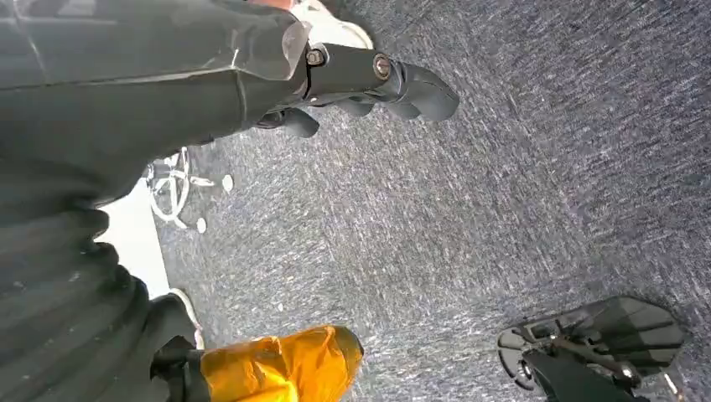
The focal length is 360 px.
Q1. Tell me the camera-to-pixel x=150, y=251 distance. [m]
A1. approx. 1.300 m

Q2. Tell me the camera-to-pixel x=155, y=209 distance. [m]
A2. approx. 1.257 m

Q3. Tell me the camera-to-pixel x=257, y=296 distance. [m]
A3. approx. 0.976 m

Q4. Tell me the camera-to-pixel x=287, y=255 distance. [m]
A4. approx. 0.898 m

